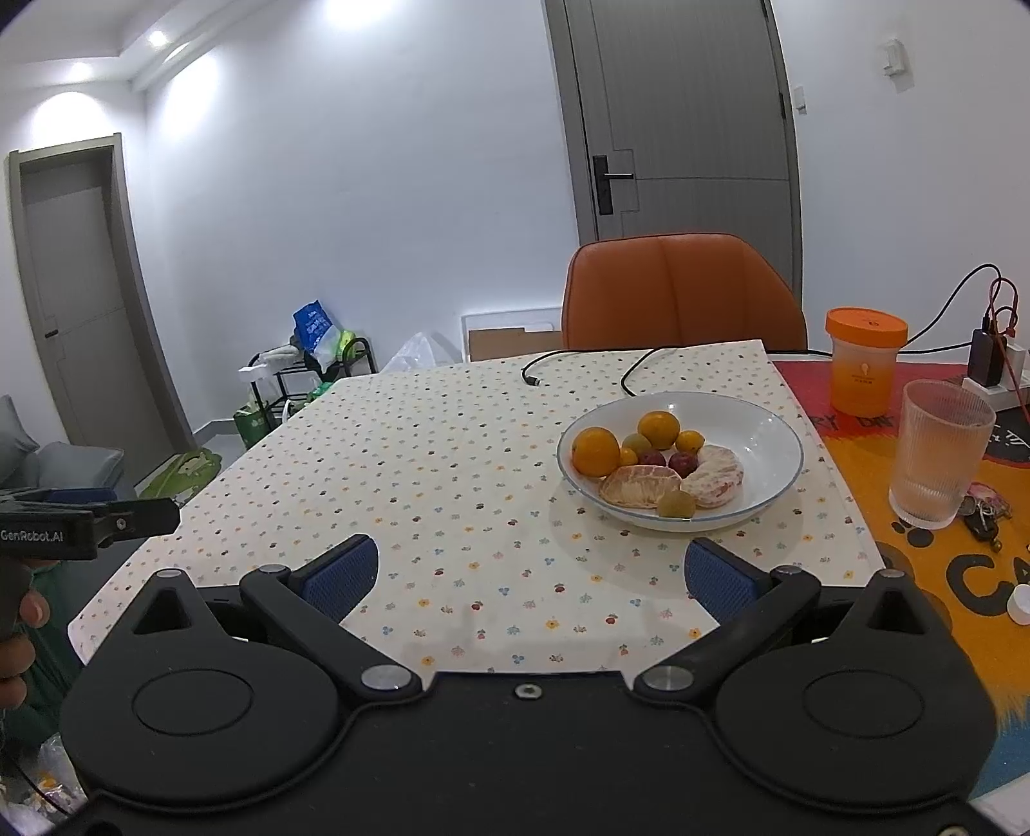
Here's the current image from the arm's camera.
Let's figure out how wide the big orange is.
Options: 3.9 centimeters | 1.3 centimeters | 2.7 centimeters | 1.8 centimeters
3.9 centimeters

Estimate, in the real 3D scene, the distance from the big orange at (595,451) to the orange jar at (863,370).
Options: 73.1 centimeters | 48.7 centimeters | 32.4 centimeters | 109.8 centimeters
32.4 centimeters

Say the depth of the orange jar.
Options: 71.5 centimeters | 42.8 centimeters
42.8 centimeters

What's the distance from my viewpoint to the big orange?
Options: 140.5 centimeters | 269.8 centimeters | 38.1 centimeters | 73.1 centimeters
38.1 centimeters

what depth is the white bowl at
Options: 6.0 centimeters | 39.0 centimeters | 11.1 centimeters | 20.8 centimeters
39.0 centimeters

